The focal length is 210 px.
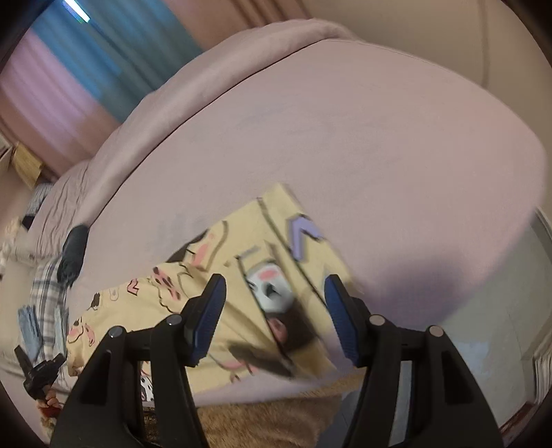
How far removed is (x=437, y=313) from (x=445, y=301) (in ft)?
0.036

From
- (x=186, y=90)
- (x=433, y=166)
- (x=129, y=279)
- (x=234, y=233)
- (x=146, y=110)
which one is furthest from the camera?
(x=146, y=110)

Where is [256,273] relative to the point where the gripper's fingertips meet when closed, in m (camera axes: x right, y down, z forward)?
(-0.020, 0.008, 0.067)

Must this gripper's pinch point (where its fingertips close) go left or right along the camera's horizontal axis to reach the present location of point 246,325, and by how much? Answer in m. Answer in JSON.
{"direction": "left", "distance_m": 0.028}

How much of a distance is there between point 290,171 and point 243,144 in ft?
0.407

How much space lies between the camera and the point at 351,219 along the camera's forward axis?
18.0cm

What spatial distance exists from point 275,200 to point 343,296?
0.497 feet

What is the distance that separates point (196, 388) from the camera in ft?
0.538

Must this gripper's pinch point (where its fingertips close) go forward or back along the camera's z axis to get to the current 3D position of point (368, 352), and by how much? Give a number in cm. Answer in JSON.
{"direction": "back", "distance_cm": 6.7}

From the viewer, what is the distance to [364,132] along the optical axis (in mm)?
218

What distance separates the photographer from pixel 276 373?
145 millimetres

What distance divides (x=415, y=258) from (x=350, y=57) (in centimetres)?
44.8

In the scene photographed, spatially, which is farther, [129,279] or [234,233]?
[129,279]

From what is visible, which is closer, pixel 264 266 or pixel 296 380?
pixel 296 380

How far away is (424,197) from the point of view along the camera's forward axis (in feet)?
0.507

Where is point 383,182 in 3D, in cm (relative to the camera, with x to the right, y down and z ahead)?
(10.2, -4.1, 18.0)

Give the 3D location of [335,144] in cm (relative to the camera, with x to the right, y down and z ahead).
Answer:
(7.0, -9.6, 22.9)

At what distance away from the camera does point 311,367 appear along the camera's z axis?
0.448 ft

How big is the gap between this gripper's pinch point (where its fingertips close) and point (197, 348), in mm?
70

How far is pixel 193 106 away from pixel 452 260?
681 millimetres

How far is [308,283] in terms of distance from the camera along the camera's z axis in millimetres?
171

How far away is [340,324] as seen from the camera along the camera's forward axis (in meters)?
0.087

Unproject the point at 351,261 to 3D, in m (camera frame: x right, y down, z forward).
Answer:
(0.061, 0.028, 0.164)

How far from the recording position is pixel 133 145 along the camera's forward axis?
22.08 inches

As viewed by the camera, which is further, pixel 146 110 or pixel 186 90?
pixel 146 110

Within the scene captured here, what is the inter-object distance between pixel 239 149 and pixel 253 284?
21.9 centimetres

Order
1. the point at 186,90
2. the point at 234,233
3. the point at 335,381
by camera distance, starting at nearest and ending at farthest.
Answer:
the point at 335,381 < the point at 234,233 < the point at 186,90
